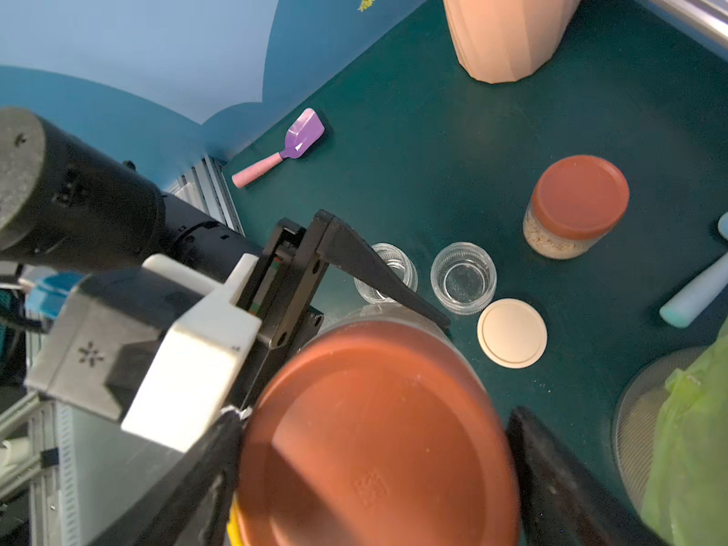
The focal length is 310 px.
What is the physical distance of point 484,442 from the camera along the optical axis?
75mm

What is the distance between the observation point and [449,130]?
0.482 m

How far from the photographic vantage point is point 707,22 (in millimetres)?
374

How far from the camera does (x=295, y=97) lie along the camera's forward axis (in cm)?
62.8

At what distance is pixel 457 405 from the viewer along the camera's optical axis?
7.6cm

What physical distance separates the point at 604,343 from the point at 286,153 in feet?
1.851

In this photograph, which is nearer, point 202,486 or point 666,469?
point 202,486

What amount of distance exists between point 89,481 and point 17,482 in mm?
123

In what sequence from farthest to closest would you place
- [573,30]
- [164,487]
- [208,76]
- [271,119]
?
[271,119]
[208,76]
[573,30]
[164,487]

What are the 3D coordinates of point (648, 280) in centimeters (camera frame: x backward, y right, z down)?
(-36.0, 33.5, 0.8)

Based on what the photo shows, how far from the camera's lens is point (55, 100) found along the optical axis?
0.479m

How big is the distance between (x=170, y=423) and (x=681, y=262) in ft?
1.642

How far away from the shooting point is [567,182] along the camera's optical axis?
0.307 meters

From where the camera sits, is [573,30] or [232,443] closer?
[232,443]

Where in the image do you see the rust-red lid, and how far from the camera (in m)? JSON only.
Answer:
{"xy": [367, 415], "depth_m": 0.079}

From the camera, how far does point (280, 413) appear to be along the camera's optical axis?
0.267ft

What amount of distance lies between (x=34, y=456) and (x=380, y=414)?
33.54 inches

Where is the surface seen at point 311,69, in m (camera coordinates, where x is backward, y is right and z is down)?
(-0.596, -0.105, -0.383)
